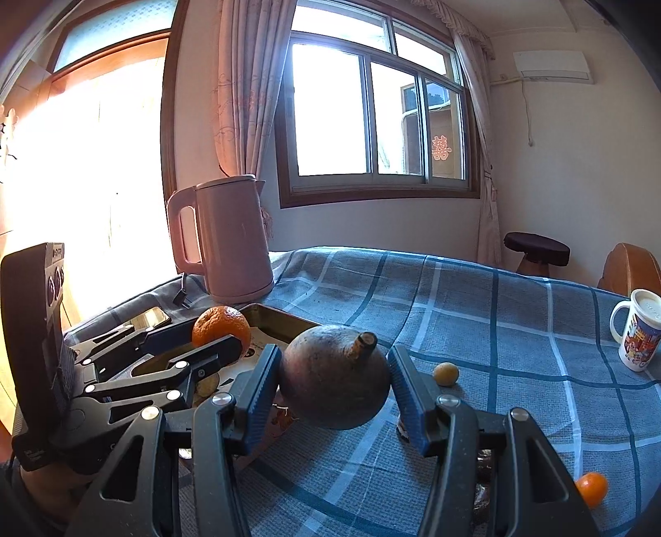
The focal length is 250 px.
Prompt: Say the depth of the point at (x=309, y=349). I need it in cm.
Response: The camera is 10 cm from the point at (x=309, y=349).

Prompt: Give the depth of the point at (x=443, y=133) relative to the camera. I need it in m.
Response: The point at (x=443, y=133) sits about 1.73 m away.

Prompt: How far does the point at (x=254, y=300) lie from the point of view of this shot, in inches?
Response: The depth is 18 in.

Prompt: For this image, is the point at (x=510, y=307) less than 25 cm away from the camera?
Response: No.

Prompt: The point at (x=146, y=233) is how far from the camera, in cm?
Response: Around 92 cm.

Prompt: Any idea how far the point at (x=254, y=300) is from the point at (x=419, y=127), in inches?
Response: I get 71 in.

